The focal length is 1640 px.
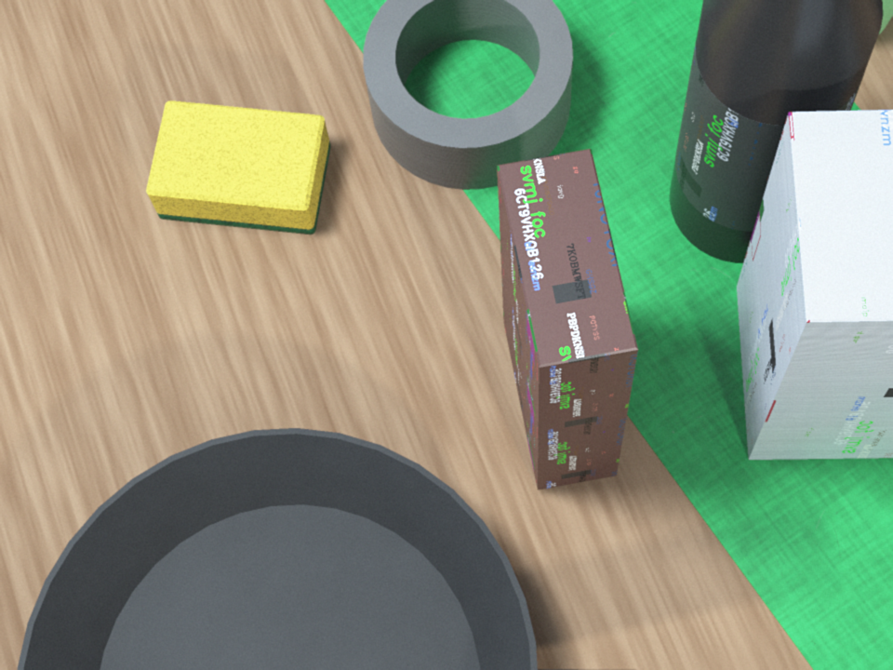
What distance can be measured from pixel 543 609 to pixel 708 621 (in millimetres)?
80

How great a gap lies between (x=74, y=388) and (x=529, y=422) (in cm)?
24.4

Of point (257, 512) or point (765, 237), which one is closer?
point (765, 237)

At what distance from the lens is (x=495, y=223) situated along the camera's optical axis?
87.4 cm

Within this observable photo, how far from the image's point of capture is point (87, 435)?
84.3 cm

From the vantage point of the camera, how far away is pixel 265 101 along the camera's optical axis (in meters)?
0.910

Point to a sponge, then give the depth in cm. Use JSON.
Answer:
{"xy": [239, 167], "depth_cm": 85.8}

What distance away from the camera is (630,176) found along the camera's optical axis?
881mm

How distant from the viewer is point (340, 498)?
0.813 meters

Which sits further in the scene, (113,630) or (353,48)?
(353,48)

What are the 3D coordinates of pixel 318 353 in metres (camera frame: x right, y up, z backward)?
(-0.067, -0.009, -0.854)

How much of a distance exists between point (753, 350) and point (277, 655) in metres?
0.274

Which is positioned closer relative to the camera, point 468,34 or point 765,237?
point 765,237

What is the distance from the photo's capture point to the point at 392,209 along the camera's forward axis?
882 mm

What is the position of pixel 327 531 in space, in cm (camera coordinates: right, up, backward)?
(-5.9, -9.8, -81.5)

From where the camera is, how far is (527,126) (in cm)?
84.1

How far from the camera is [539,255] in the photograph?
0.670m

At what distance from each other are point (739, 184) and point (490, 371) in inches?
6.37
